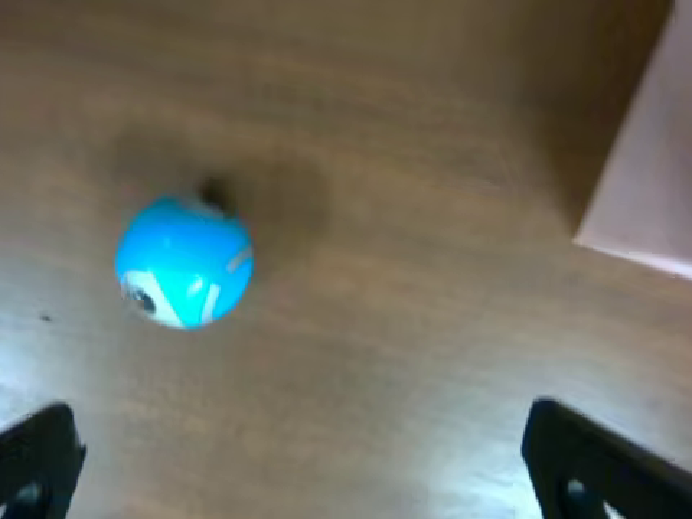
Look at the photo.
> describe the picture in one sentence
A blurry view down past two black gripper fingers at a brown wood-look surface, with a shiny blue round item with white markings on the left and the corner of a pale pinkish object at the upper right.
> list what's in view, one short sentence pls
A small round blue object, part of a pale pinkish object, and two black gripper fingers over a brown wood-look surface.
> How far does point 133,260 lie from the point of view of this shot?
18.8cm.
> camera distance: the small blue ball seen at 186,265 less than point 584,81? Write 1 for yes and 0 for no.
1
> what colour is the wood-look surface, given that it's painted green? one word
Brown
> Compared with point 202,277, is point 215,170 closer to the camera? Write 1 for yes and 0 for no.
0
